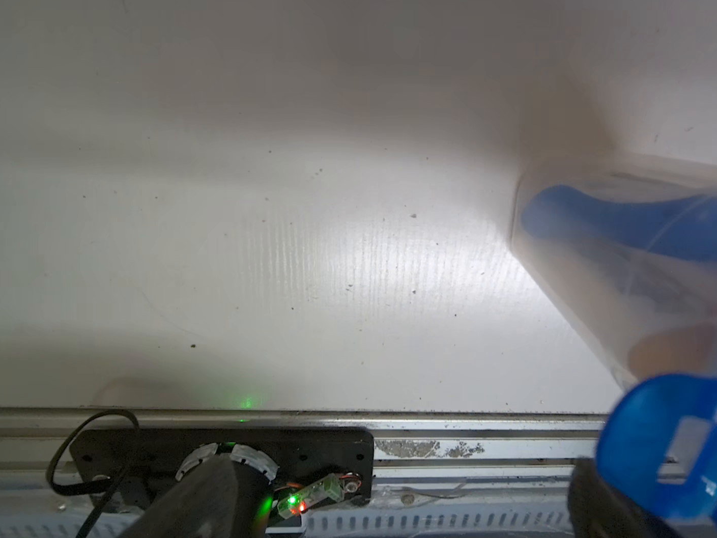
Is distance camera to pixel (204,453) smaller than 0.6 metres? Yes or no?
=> Yes.
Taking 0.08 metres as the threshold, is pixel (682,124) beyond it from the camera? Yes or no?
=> Yes.
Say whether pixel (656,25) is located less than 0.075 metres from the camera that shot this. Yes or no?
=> No.
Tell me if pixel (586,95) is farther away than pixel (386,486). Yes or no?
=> No.
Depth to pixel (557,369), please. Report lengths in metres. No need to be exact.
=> ~0.22 metres.
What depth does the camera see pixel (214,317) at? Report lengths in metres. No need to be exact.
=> ~0.21 metres.
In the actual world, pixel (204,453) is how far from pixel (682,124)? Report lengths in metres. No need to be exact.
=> ~0.33 metres.
